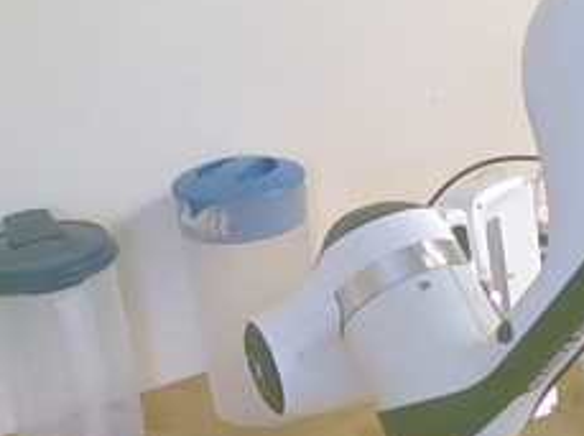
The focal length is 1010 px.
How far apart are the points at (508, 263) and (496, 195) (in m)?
0.058
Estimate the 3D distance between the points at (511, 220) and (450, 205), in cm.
5.1
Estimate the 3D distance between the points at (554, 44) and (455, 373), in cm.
20.8
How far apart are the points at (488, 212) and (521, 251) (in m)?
0.049
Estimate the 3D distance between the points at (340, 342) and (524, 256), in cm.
20.3
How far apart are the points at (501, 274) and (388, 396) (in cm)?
20.8
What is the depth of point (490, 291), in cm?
78.3
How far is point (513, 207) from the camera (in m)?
0.800
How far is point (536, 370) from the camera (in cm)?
57.0
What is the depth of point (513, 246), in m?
0.803
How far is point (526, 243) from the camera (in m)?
0.810
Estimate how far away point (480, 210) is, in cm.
77.2
